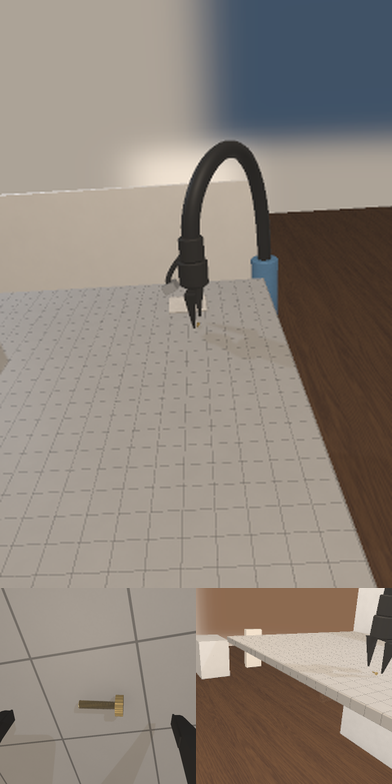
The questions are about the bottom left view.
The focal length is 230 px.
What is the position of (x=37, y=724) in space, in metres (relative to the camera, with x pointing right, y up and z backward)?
(-0.030, -0.020, -0.121)

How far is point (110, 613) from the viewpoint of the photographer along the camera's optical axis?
0.09 m

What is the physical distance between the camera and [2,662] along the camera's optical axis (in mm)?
106

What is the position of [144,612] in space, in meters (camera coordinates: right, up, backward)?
(0.018, 0.028, -0.087)

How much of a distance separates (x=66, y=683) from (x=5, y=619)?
3.6 centimetres

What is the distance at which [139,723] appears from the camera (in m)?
0.11

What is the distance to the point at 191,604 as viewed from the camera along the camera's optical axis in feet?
0.27

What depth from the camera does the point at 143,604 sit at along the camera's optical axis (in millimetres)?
85

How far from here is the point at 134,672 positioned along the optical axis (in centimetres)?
9.9

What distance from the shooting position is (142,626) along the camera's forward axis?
0.09 m

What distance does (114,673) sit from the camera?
0.332 ft

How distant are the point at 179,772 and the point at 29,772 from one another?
0.09m

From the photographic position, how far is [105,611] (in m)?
0.09

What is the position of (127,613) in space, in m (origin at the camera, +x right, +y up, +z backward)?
(0.011, 0.028, -0.088)
